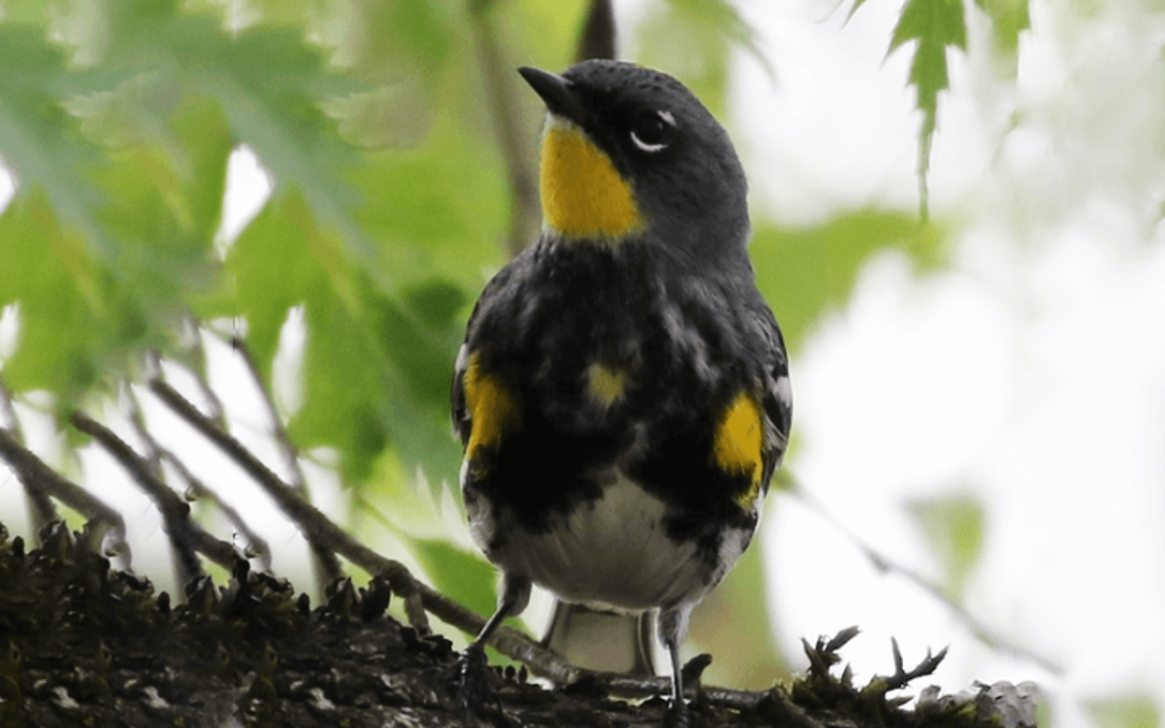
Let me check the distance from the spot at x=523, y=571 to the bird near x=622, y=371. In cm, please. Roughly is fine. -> It comes to 5 centimetres.
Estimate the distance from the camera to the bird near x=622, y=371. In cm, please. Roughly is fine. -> Estimated at 30 centimetres.
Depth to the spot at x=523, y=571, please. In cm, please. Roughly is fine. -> I'd say 33 centimetres.
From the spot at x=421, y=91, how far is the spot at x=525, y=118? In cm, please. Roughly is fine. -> ~2 centimetres
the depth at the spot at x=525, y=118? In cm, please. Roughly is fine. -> The depth is 37 centimetres.
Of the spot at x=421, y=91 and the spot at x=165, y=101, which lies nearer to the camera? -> The nearer one is the spot at x=165, y=101.
